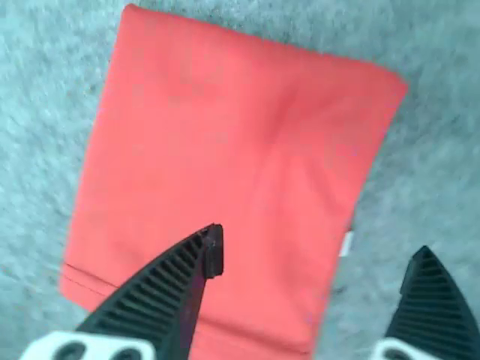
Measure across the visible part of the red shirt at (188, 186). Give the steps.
Actual size ≈ 16.1 cm
Opposite edges: (85, 159), (347, 229)
Size in the image = √((347 - 85)² + (229 - 159)²) = 271 px
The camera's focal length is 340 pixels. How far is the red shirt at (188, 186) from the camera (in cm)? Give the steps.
Depth = focal length · actual size / size in the image = 340 · 16.1 / 271 = 20.2 cm
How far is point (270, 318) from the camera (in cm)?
21.2
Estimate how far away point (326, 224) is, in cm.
19.3
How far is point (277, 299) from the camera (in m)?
0.208
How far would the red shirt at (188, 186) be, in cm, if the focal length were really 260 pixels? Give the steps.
Depth = focal length · actual size / size in the image = 260 · 16.1 / 271 = 15.4 cm
